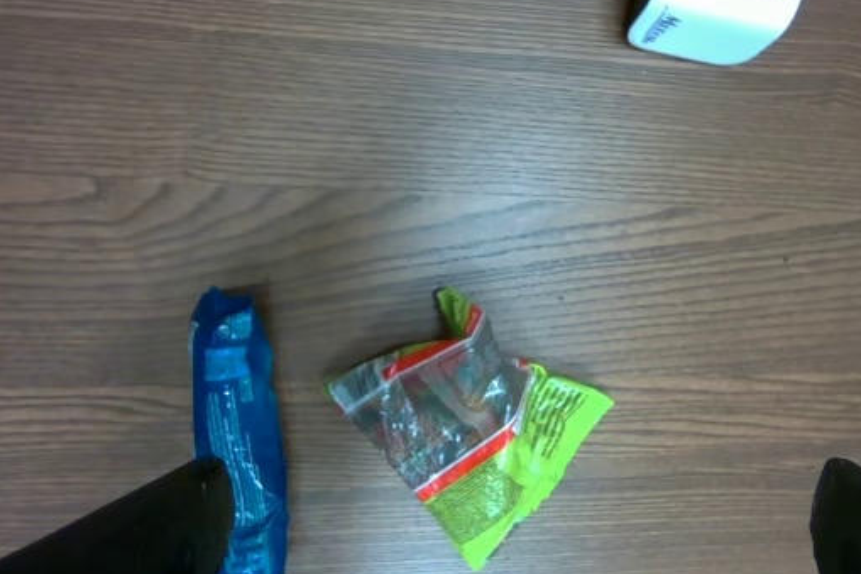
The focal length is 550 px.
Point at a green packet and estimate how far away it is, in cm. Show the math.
Pixel: (476, 422)
Edges: (401, 477), (537, 364)
Size in the image = √((537 - 401)² + (477 - 364)²) = 177 px
Physical size ≈ 10.9 cm
Distance from the camera = focal length · physical size / size in the image = 550 · 10.9 / 177 = 33.9 cm
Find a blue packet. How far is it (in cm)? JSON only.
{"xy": [235, 413], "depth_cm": 30.2}
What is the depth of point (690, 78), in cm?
37.9
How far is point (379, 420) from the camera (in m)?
0.33
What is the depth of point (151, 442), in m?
0.33
